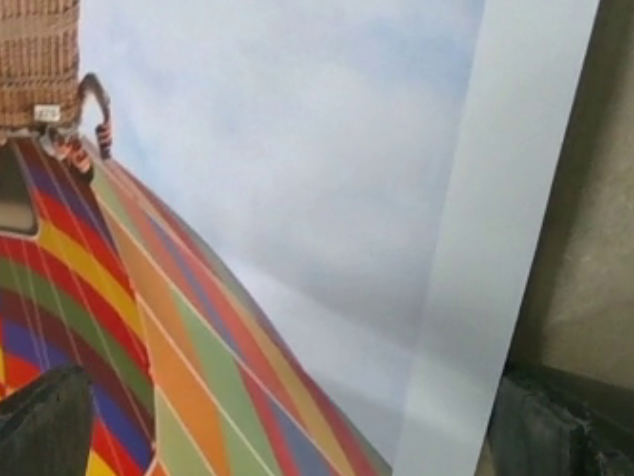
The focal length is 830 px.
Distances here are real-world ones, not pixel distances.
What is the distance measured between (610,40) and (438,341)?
0.201 ft

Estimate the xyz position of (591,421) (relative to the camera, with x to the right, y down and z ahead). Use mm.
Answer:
(37, 25, 110)

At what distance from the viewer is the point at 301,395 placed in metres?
0.18

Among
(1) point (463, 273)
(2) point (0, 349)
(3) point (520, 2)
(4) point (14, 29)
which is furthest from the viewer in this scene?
(2) point (0, 349)

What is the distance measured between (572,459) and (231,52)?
99mm

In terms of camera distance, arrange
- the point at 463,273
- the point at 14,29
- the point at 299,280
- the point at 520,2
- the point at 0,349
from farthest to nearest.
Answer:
the point at 0,349, the point at 14,29, the point at 299,280, the point at 463,273, the point at 520,2

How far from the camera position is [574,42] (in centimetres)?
12.5

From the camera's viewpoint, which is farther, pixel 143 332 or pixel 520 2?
pixel 143 332

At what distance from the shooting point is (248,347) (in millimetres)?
186

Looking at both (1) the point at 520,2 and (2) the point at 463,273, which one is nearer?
(1) the point at 520,2

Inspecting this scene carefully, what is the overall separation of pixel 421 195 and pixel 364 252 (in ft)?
0.06

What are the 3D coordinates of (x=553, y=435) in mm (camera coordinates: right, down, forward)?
(33, 27, 113)

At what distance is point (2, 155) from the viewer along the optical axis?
21.8 cm

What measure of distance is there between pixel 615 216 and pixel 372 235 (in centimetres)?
4.4

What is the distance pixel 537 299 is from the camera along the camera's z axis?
14.5 centimetres

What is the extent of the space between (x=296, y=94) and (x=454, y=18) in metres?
0.04

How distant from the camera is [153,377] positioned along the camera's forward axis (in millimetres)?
211

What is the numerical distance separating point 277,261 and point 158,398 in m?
0.06

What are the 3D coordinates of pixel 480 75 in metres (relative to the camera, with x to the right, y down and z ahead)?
(0.026, -0.026, 0.134)

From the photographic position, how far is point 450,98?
138 millimetres

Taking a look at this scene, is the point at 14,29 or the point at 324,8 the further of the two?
the point at 14,29

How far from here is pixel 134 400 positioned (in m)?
0.22

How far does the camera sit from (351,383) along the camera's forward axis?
0.563 feet
